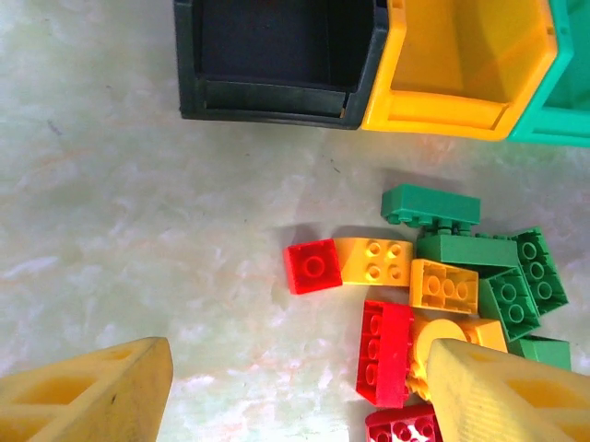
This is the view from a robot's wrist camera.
in the image, relative to the red lego @ (x=312, y=266), is the yellow bin @ (x=464, y=64) left or right?
Answer:
Right.
For reaching the black bin @ (x=296, y=62), does the orange-yellow brick @ (x=370, y=261) go up or down in the picture?
Answer:
Up.
To bring the orange-yellow brick @ (x=370, y=261) to the yellow bin @ (x=464, y=64), is the motion to the right or to the left in the image?
Answer:
Right.
Does the red lego @ (x=312, y=266) measure over 0.8 inches across? (Y/N)
Answer:
Y.
Is the orange-yellow brick @ (x=370, y=261) under 0.8 inches wide? (Y/N)
Answer:
N.
in the picture, is the red lego @ (x=312, y=266) down or up relative to the yellow bin @ (x=464, y=64)?
Answer:
Down.
To reach the black bin @ (x=296, y=62), which way would the yellow bin @ (x=464, y=64) need to slide across the image, right or left?
Answer:
Left.
